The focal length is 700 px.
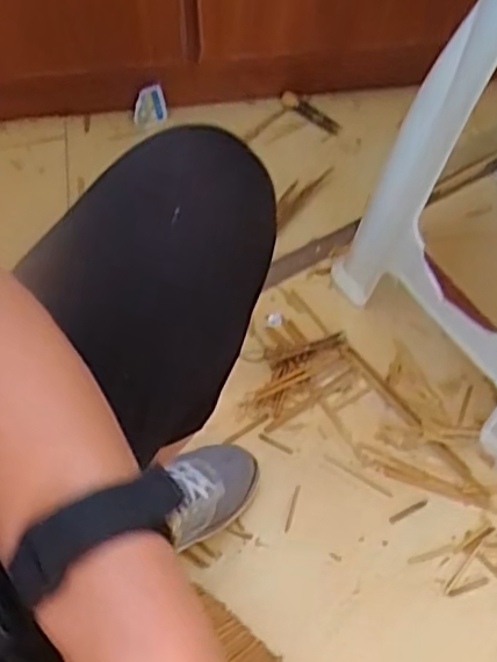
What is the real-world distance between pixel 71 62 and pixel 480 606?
788mm

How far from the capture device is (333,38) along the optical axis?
0.914 m

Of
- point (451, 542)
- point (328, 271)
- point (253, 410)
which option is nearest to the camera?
point (451, 542)

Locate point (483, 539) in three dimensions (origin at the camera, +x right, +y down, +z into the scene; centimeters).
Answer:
(25.4, 22.6, 72.9)

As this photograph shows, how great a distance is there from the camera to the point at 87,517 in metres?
0.249

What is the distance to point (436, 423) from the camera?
0.783 metres

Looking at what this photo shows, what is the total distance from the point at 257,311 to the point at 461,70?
1.101ft

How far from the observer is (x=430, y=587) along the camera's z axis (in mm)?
704

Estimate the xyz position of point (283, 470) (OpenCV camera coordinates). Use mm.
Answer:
(40, 159, 767)

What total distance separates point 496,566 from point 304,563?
0.669 ft

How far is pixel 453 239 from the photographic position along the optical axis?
924 mm

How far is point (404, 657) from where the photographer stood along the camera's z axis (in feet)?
2.199

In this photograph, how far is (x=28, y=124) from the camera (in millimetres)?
957

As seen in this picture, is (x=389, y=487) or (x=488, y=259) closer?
(x=389, y=487)

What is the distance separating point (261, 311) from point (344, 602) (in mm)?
349

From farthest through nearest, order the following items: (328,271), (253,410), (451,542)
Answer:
(328,271) > (253,410) > (451,542)

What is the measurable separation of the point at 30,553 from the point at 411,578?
0.557 m

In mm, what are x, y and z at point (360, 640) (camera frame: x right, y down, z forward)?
(116, 319, 678)

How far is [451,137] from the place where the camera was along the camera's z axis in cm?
66.9

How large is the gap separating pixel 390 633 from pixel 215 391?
1.115ft

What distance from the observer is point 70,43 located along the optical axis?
89.4 cm

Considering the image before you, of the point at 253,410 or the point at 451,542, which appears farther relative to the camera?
the point at 253,410
